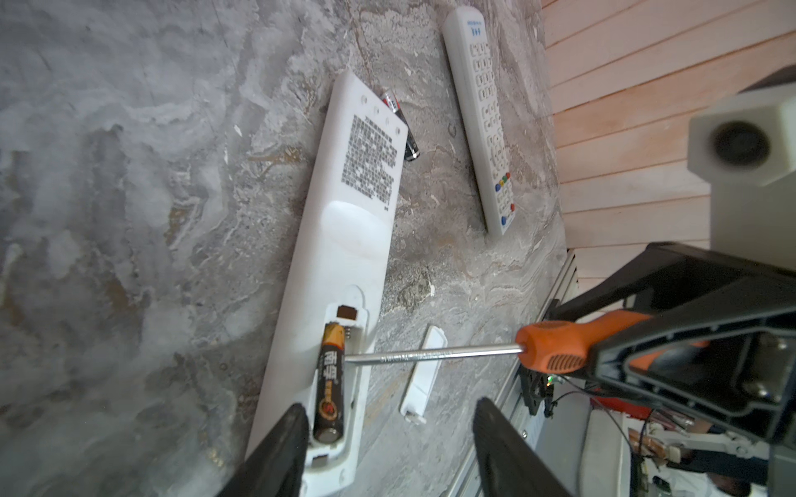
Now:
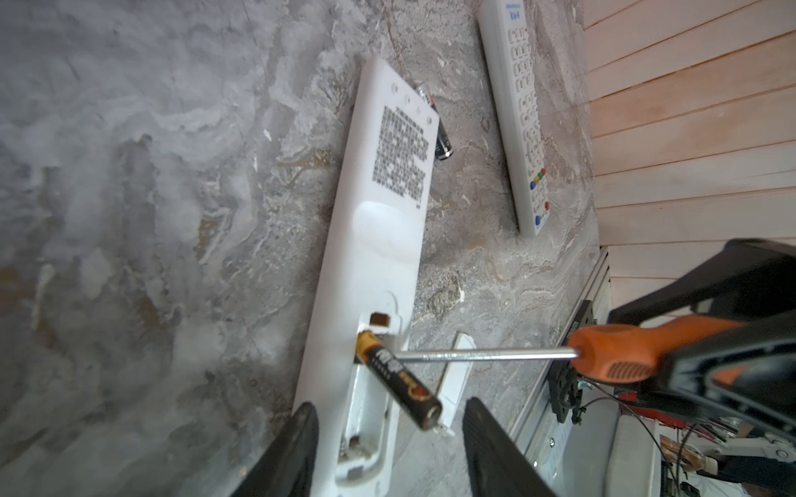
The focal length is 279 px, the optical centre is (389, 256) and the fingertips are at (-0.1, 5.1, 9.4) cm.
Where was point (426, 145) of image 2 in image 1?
[394, 153]
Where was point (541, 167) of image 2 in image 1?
[505, 171]
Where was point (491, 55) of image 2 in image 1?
[455, 66]
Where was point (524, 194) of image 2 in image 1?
[490, 196]
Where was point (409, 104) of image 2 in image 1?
[378, 115]
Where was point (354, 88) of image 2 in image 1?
[323, 92]
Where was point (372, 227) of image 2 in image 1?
[341, 225]
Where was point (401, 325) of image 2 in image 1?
[368, 319]
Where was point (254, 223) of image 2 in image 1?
[225, 213]
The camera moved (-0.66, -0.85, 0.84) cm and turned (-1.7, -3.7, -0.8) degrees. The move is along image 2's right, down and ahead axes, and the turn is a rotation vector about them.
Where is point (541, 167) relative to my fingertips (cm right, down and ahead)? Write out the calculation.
Match in image 1: (505, 171)
Lens distortion: small
Corrected for the turn = (505, 171) rotated by (1.7, 3.7, 0.8) degrees = (529, 161)
Parallax in x = 529 - 541 = -12 px
Pixels from centre = 529 - 389 = 140 px
Depth = (focal length * move right - pixels from centre * move ahead) / parallax = (279 * (-0.66) - 140 * 0.84) / (-12) = (-184.14 - 117.6) / (-12) = -301.74 / (-12) = 25.1 cm
Right of the camera: about 13.6 cm
Down from the camera: about -7.6 cm
Offset = (right, down, depth) - fingertips = (13.6, -7.6, 25.1) - (-0.1, 5.1, 9.4) = (13.7, -12.7, 15.7) cm
If I closed now, would that point be between the fingertips? no
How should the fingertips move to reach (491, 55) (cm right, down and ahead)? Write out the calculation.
Match in image 1: (455, 66)
Lens distortion: small
Corrected for the turn = (455, 66) rotated by (1.7, 3.7, 0.8) degrees = (479, 51)
Parallax in x = 479 - 491 = -12 px
Pixels from centre = 479 - 389 = 90 px
Depth = (focal length * move right - pixels from centre * move ahead) / parallax = (279 * (-0.66) - 90 * 0.84) / (-12) = (-184.14 - 75.6) / (-12) = -259.74 / (-12) = 21.6 cm
Right of the camera: about 8.0 cm
Down from the camera: about -14.6 cm
Offset = (right, down, depth) - fingertips = (8.0, -14.6, 21.6) - (-0.1, 5.1, 9.4) = (8.1, -19.7, 12.2) cm
If I closed now, would that point be between the fingertips? no
